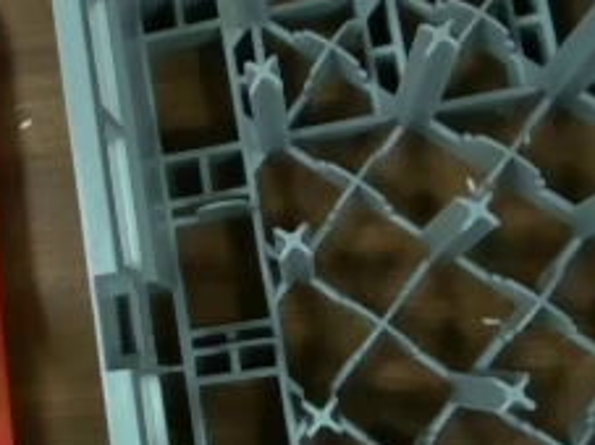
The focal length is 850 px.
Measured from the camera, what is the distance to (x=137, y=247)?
11.18 inches

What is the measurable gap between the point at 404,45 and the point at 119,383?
0.18m

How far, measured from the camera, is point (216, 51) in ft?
1.19

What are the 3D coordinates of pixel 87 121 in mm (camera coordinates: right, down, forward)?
(-65, -32, 260)

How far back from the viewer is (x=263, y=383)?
1.121 ft

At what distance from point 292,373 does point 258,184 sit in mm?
76

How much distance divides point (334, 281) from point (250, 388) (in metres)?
0.05

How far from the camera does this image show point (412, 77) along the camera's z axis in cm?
30.0

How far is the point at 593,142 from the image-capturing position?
1.160ft

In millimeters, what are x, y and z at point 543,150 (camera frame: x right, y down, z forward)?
(89, -27, 354)

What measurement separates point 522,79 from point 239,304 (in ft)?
0.44

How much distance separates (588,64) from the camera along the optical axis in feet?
1.03

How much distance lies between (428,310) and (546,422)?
0.06 meters

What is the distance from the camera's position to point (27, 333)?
0.35m

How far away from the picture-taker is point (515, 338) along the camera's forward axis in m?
0.34

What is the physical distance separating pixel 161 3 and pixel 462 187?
0.14 metres

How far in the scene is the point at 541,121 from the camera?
1.156 feet

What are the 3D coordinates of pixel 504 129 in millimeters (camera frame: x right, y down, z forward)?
(75, -35, 351)
